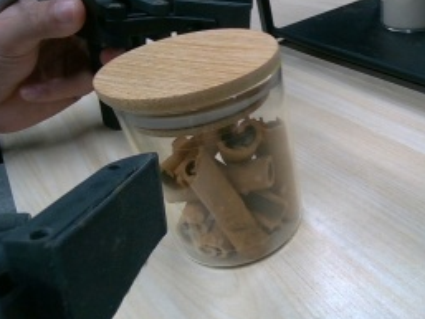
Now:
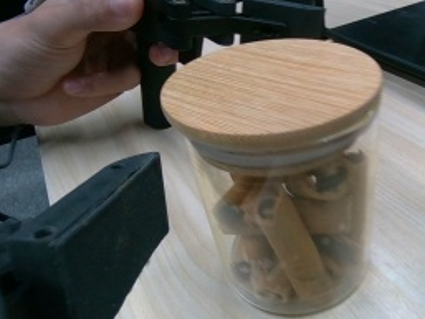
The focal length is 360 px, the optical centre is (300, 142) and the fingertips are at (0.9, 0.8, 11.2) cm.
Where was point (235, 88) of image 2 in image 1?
[156, 68]
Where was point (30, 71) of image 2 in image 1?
out of view
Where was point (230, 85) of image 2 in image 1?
[152, 67]
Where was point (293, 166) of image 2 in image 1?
[205, 125]
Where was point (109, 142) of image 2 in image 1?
[71, 145]
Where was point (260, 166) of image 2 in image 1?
[176, 127]
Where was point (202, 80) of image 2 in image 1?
[130, 65]
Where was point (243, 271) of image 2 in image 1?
[186, 232]
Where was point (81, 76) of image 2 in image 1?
[37, 83]
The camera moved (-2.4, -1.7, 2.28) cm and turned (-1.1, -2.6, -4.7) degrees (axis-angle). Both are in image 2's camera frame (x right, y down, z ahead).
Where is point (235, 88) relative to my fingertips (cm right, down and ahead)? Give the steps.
In image 1: (156, 68)
Lens distortion: small
Without the rotation = (156, 68) rotated by (1.1, 2.6, 4.7) degrees = (181, 51)
Parallax in x = 181 - 235 = -54 px
Pixels from centre = 181 - 300 = -119 px
Depth = (focal length × move right - pixels from centre × move ahead) / parallax = (360 × (-2.4) - (-119) × 2.28) / (-54) = (-864 - (-271.32)) / (-54) = -592.68 / (-54) = 11.0 cm
Right of the camera = (x - centre x) × depth / focal length = (235 - 300) × 11.0 / 360 = -2.0 cm
Down from the camera = (y - centre y) × depth / focal length = (88 - 142) × 11.0 / 360 = -1.6 cm
From the fingertips = (right, down, depth) - fingertips = (-2.0, -1.6, 11.0) - (0.9, 0.8, 11.2) = (-2.9, -2.4, -0.2) cm
Is that point where the fingertips would close? no
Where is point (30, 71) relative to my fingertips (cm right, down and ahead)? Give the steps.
In image 1: out of view, so can't triangulate
Estimated depth ≈ 19.7 cm
Right of the camera = (x - centre x) × depth / focal length = (30 - 300) × 19.7 / 360 = -14.8 cm
Down from the camera = (y - centre y) × depth / focal length = (71 - 142) × 19.7 / 360 = -3.9 cm
From the fingertips = (right, down, depth) - fingertips = (-14.8, -3.9, 19.7) - (0.9, 0.8, 11.2) = (-15.7, -4.7, 8.5) cm
Is that point where the fingertips would close? no
